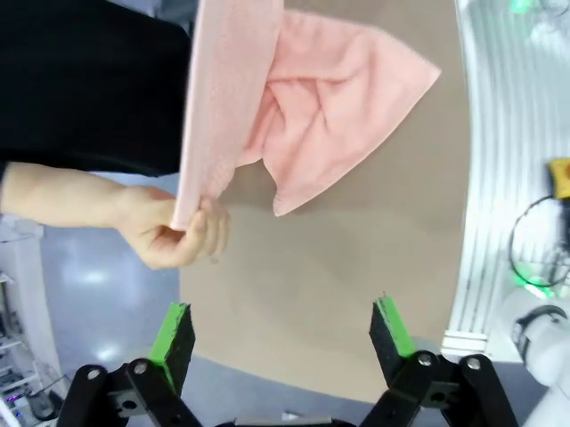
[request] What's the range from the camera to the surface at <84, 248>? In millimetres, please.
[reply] 2275 mm.
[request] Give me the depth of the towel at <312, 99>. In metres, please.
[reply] 0.572 m.
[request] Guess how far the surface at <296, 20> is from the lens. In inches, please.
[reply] 23.1 in.
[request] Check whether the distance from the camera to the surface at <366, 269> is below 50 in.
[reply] Yes.
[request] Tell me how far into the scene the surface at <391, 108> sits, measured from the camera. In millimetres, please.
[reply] 534 mm.
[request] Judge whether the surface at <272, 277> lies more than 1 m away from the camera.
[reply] No.
